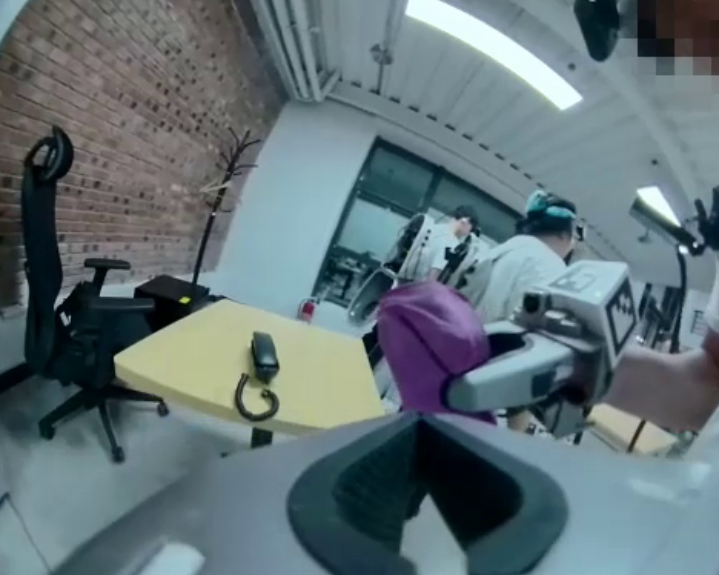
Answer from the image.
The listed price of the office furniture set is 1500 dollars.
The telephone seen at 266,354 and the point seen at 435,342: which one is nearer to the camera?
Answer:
the point seen at 435,342
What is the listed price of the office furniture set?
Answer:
The listed price is 1500 dollars.
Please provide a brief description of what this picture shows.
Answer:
The picture shows a tilted view of a workspace with a brick wall, a black office chair, a yellow table holding a black handset, a gripper near purple fabric, and people in the background.
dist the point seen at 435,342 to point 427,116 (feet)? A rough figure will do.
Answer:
10 ft
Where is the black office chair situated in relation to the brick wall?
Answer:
Next to the brick wall.
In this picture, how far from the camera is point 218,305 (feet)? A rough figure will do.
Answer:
3 ft
